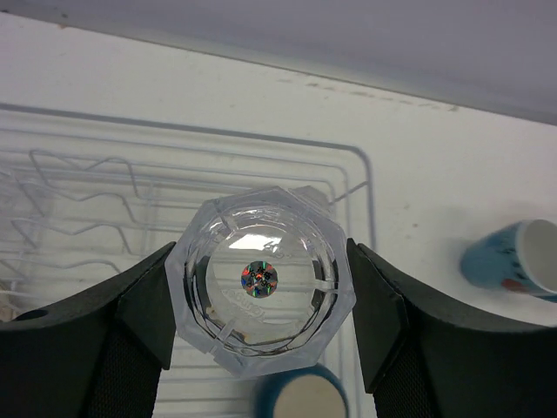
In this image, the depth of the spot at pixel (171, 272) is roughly 12.7 cm.
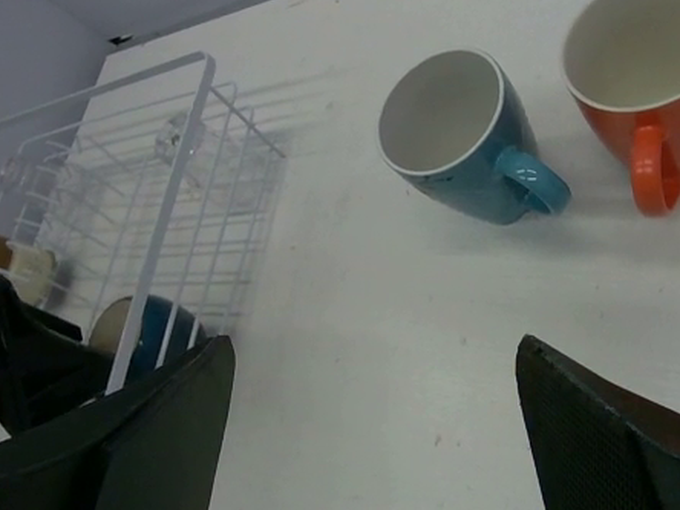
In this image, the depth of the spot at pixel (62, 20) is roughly 85.6 cm.
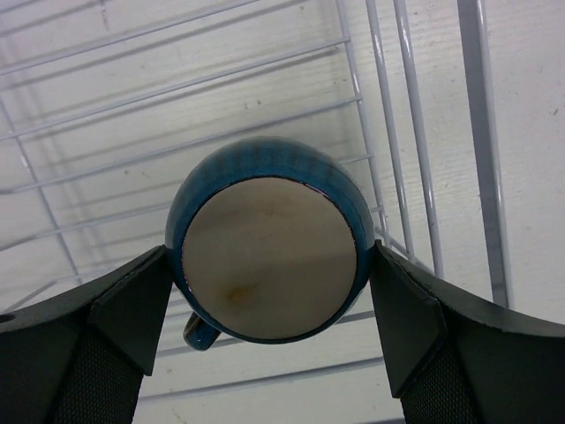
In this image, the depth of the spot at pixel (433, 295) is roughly 8.8 cm.
